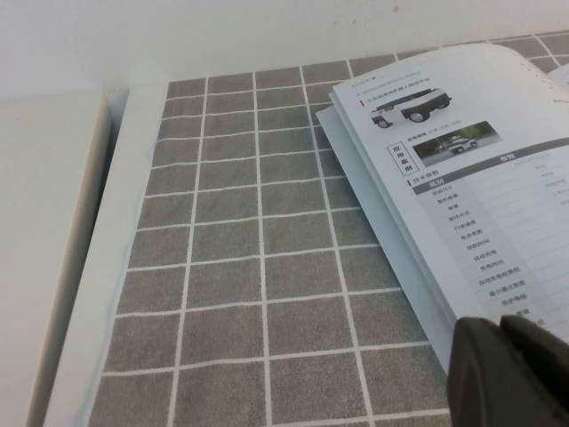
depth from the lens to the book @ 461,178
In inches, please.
It's 13.6 in away.
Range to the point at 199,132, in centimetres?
50.1 cm or so.
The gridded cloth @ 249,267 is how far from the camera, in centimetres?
Depth: 35.4 cm.
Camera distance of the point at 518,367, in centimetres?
8.8 cm, roughly.
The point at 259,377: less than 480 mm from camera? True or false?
true
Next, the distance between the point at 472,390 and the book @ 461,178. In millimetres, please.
It's about 270 mm.
